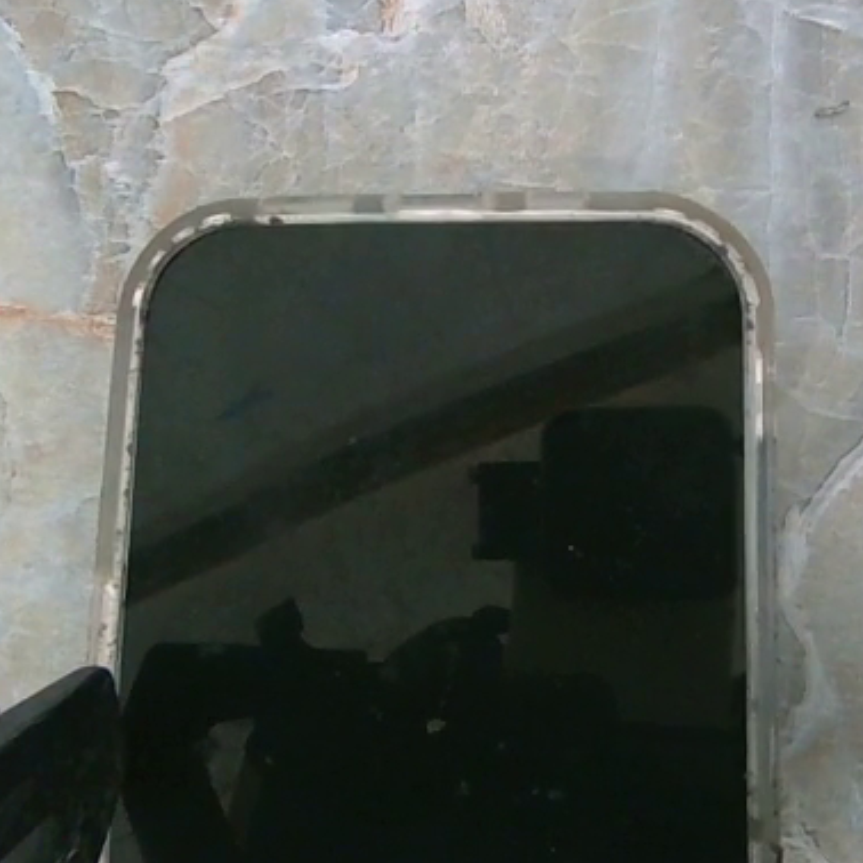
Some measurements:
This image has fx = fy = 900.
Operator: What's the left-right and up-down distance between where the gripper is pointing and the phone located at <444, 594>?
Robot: Left 1.0 cm / up 0.5 cm
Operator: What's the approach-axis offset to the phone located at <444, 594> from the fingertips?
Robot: 1.3 cm
